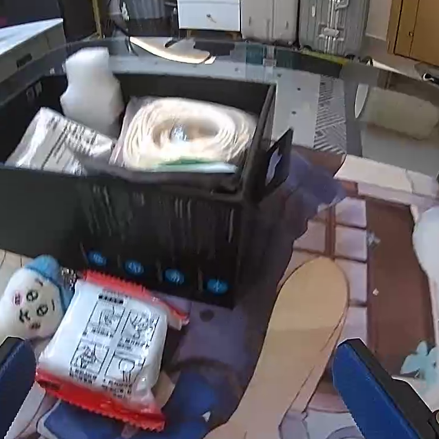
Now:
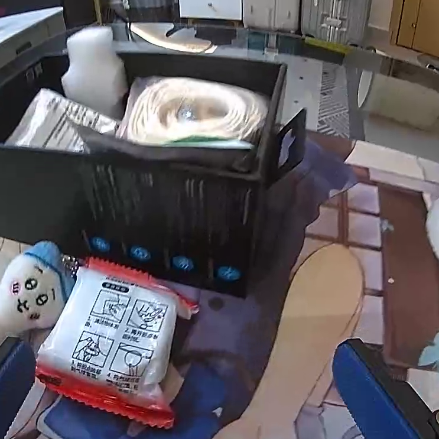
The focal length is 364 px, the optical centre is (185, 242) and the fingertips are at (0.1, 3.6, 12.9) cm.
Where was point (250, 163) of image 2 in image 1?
[236, 184]
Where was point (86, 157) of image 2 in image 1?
[83, 178]
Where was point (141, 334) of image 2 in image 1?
[134, 344]
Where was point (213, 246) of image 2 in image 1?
[202, 260]
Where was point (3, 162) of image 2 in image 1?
[5, 180]
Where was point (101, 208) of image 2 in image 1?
[98, 227]
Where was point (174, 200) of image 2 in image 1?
[165, 221]
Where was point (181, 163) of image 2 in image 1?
[171, 185]
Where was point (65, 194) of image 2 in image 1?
[64, 210]
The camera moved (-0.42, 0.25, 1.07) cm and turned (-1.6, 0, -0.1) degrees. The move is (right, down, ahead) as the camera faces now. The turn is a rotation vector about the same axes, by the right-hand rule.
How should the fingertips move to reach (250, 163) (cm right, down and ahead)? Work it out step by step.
In image 1: (236, 184)
Lens distortion: too large to triangulate
Depth ≈ 12.6 cm
Right of the camera = (x - centre x) × depth / focal length = (250 - 185) × 12.6 / 364 = 2.2 cm
Down from the camera = (y - centre y) × depth / focal length = (163 - 242) × 12.6 / 364 = -2.7 cm
Offset = (right, down, depth) - fingertips = (2.2, -2.7, 12.6) - (0.1, 3.6, 12.9) = (2.1, -6.3, -0.3) cm
Between the fingers? no
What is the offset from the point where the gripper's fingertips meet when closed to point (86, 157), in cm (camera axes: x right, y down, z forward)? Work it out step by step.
In image 1: (83, 178)
Lens distortion: too large to triangulate
Depth ≈ 13.5 cm
Right of the camera ≈ -3.8 cm
Down from the camera ≈ -3.3 cm
Offset = (right, down, depth) - fingertips = (-3.8, -3.3, 13.5) - (0.1, 3.6, 12.9) = (-3.9, -6.9, 0.6) cm
Between the fingers? no
